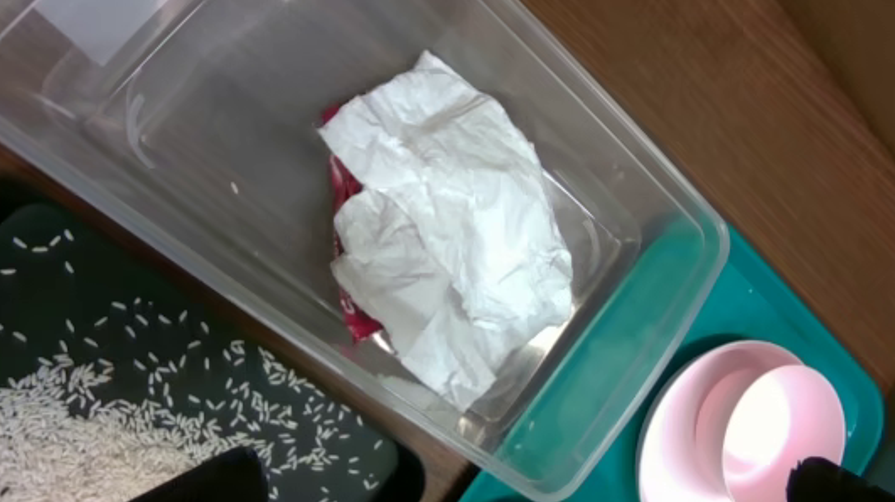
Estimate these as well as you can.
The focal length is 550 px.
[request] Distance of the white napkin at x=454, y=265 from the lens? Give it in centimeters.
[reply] 30.6 cm
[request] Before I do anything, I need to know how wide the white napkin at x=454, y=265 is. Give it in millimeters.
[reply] 177 mm
